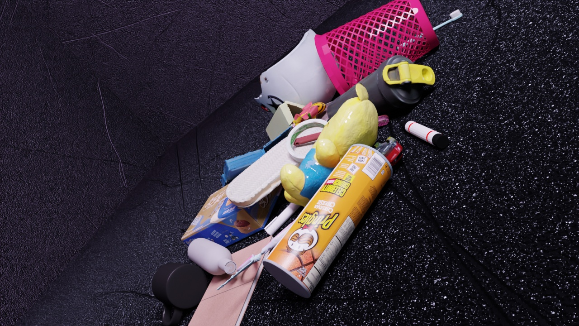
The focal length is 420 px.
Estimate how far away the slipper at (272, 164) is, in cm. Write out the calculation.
Opposite edges: (233, 202), (322, 126)
True span across the view ~ 23.4 cm
Span in pixels = sqrt((322 - 233)**2 + (202 - 126)**2) = 117 px
Depth = focal length * true span / span in pixels = 420 * 23.4 / 117 = 84.0 cm
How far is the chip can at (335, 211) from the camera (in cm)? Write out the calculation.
Opposite edges: (381, 154), (282, 285)
True span across the view ~ 22.7 cm
Span in pixels = sqrt((381 - 282)**2 + (285 - 154)**2) = 164 px
Depth = focal length * true span / span in pixels = 420 * 22.7 / 164 = 58.1 cm
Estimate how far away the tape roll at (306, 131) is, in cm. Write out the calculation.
Opposite edges: (319, 118), (294, 161)
True span across the view ~ 9.4 cm
Span in pixels = sqrt((319 - 294)**2 + (161 - 118)**2) = 50 px
Depth = focal length * true span / span in pixels = 420 * 9.4 / 50 = 79.0 cm
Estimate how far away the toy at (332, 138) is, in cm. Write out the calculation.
Opposite edges: (374, 104), (287, 201)
True span across the view ~ 21.6 cm
Span in pixels = sqrt((374 - 287)**2 + (201 - 104)**2) = 130 px
Depth = focal length * true span / span in pixels = 420 * 21.6 / 130 = 69.8 cm
